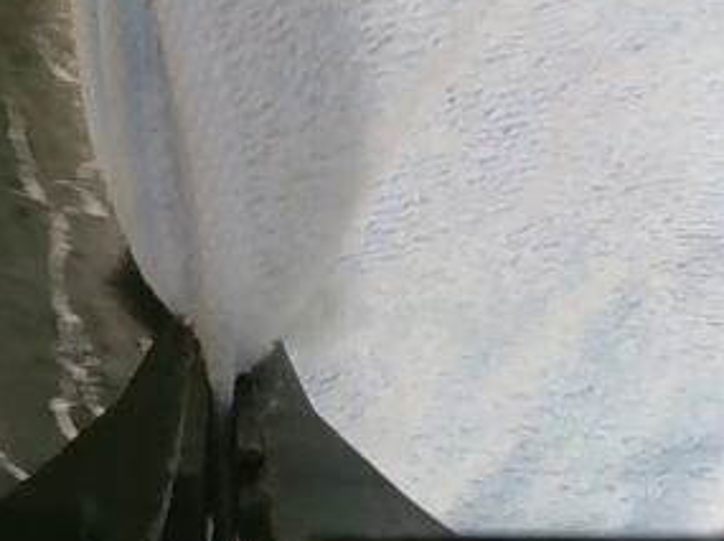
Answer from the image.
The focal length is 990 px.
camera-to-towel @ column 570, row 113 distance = 18.4 centimeters.
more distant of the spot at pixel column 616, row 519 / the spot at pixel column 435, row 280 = The spot at pixel column 616, row 519.
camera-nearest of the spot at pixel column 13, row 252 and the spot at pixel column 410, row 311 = The spot at pixel column 410, row 311.
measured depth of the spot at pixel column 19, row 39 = 20.2 centimeters.
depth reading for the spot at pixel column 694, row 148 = 20.0 centimeters.
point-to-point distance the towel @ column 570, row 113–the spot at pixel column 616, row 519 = 10.3 centimeters.
